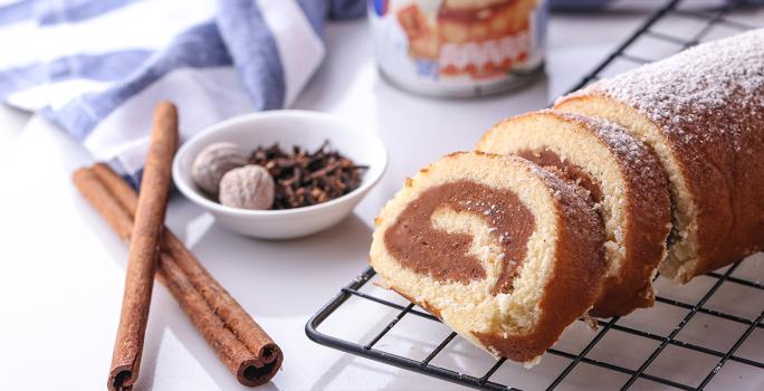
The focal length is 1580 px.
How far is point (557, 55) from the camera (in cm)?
78.0
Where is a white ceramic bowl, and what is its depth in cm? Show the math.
Pixel: (286, 136)
Edges: (174, 179), (387, 159)
Size in the image = √((387 − 174)² + (179 − 159)²) = 214 px
True size ≈ 9.0 cm
Distance = focal length × true size / size in the image = 1580 × 9.0 / 214 = 66.4 cm
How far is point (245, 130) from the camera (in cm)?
67.9
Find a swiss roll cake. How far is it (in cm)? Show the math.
Pixel: (493, 250)
Edges: (383, 208), (598, 291)
Size in the image = √((598 − 383)² + (291 − 208)²) = 230 px
True size ≈ 7.7 cm
Distance = focal length × true size / size in the image = 1580 × 7.7 / 230 = 52.9 cm
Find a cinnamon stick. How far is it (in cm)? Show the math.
Pixel: (190, 285)
Edges: (85, 169), (270, 377)
Size in the image = √((270 − 85)² + (377 − 169)²) = 278 px
True size ≈ 10.2 cm
Distance = focal length × true size / size in the image = 1580 × 10.2 / 278 = 58.0 cm
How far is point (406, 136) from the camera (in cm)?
71.6
